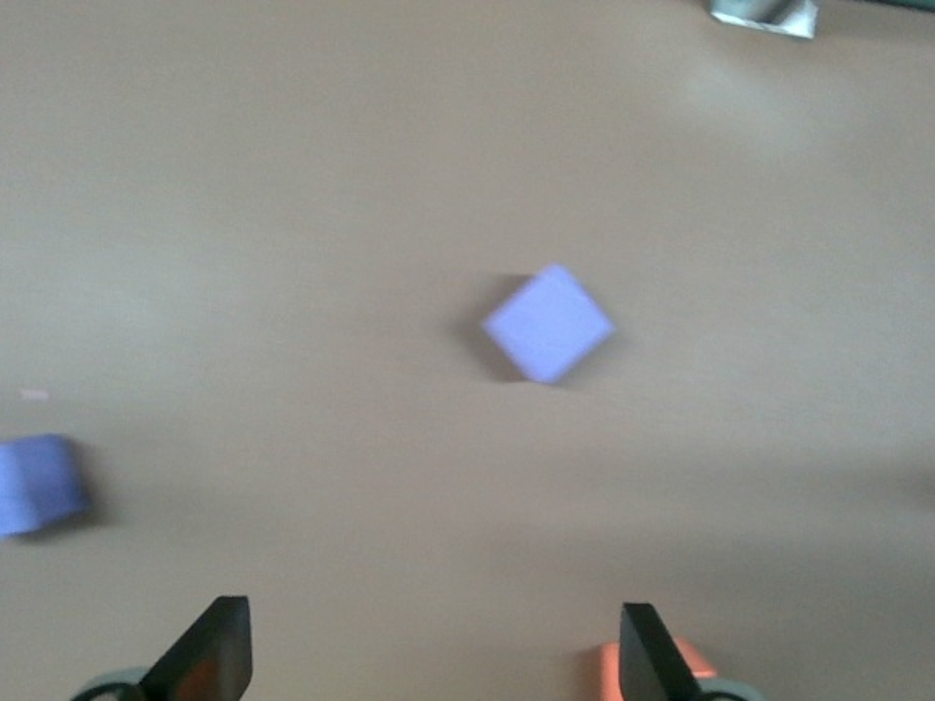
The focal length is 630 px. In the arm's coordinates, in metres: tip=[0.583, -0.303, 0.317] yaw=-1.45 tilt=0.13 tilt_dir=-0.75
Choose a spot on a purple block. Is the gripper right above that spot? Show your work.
Purple block: at (547, 325)
Where the gripper would land: (421, 477)
Offset right in the picture ≈ 0.088 m
Offset up in the picture ≈ 0.109 m
Picture right, in the arm's axes = (cos(yaw), sin(yaw)) = (cos(-1.45), sin(-1.45)) = (0.121, -0.993)
Picture up, in the arm's axes = (-sin(yaw), cos(yaw)) = (0.993, 0.121)
Move = offset right · picture right + offset up · picture up = 0.088 · (0.121, -0.993) + 0.109 · (0.993, 0.121) = (0.119, -0.074) m
New position = tip + move = (0.583, -0.303) + (0.119, -0.074) = (0.702, -0.377) m
Length of the move = √(0.119² + (-0.074)²) = 0.140 m
Lined up (within 0.02 m)? 0.140 ≥ 0.02, so no
